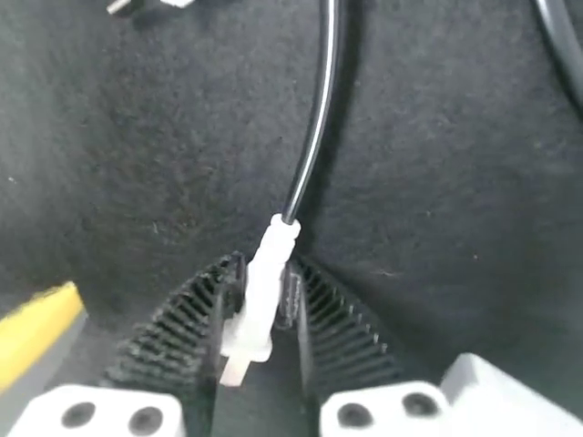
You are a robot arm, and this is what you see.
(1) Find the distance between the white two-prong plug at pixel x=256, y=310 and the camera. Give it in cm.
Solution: ~12.4 centimetres
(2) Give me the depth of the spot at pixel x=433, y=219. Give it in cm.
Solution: ~11.2 centimetres
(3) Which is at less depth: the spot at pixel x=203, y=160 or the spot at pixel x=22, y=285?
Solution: The spot at pixel x=203, y=160
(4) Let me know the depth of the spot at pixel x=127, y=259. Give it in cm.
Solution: ~13.0 centimetres
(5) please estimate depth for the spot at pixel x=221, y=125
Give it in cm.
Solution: ~11.0 centimetres
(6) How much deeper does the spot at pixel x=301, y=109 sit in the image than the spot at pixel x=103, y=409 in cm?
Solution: ~3.1 centimetres
